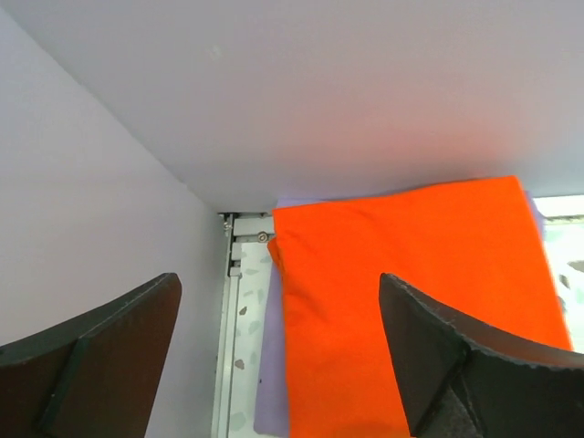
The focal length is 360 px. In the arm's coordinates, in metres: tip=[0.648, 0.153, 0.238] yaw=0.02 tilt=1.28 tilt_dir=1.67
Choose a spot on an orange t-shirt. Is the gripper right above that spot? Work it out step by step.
Orange t-shirt: pixel (461, 241)
Where the gripper would land: (332, 331)
Offset right in the image ≈ 0.112 m
Offset up in the image ≈ 0.070 m
Image right, in the arm's axes = (cos(yaw), sin(yaw)) = (cos(0.02), sin(0.02)) = (1.000, 0.020)
Image up, in the arm's axes = (-sin(yaw), cos(yaw)) = (-0.020, 1.000)
Move = offset right × image right + offset up × image up = 0.112 × (1.000, 0.020) + 0.070 × (-0.020, 1.000) = (0.111, 0.072) m
New position = tip + move = (0.648, 0.153) + (0.111, 0.072) = (0.759, 0.225) m
Distance to move = √(0.111² + 0.072²) = 0.132 m
Lined up (within 0.02 m)? 0.132 ≥ 0.02, so no
